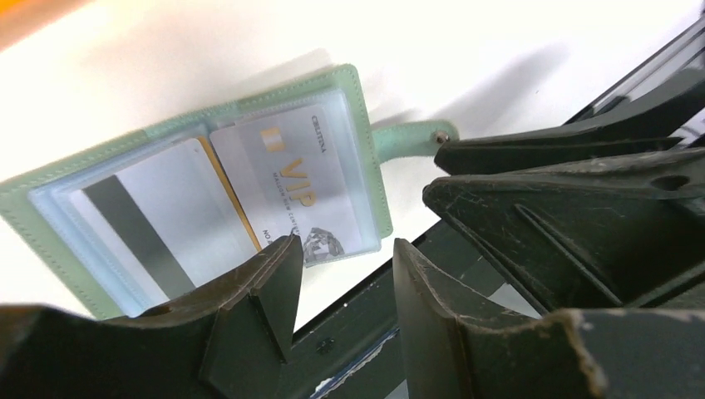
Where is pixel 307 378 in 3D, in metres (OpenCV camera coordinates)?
(-0.038, 0.131, 0.270)

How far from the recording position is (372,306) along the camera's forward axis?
28.1 cm

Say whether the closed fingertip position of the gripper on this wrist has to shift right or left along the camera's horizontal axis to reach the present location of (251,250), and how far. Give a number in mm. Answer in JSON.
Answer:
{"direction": "left", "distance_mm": 53}

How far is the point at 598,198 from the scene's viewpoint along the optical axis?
0.127 m

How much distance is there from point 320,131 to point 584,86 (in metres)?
0.293

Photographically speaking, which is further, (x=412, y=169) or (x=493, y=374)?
(x=412, y=169)

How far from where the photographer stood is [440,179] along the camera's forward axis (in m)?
0.150

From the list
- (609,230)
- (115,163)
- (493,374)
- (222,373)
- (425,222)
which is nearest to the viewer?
(493,374)

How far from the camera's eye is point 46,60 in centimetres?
13.1

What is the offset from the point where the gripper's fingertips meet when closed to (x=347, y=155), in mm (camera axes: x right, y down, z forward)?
(-1, -41, 35)

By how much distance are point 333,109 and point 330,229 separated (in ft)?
0.213

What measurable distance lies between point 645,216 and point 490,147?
76 mm

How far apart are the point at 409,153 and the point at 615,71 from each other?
273 millimetres

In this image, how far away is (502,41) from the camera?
257 millimetres

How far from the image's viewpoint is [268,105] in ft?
0.581

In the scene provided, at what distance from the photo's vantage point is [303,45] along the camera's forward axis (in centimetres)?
18.1

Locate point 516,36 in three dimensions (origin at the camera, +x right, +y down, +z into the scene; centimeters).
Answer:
(11.7, -12.3, 26.3)

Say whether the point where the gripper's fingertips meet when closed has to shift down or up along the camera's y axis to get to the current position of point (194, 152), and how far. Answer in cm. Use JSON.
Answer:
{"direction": "up", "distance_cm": 4.0}

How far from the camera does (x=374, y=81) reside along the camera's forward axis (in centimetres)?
21.1

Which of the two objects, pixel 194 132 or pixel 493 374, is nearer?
pixel 493 374

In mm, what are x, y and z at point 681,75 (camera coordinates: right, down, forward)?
(149, -59, 164)

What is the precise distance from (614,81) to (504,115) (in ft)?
0.575

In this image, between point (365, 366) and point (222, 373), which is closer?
point (222, 373)

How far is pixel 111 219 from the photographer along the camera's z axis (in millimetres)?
157

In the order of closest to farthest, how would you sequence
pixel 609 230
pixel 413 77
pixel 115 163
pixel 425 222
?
pixel 609 230
pixel 115 163
pixel 413 77
pixel 425 222

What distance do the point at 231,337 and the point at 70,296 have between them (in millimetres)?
141

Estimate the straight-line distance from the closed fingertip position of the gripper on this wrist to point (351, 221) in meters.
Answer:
0.050
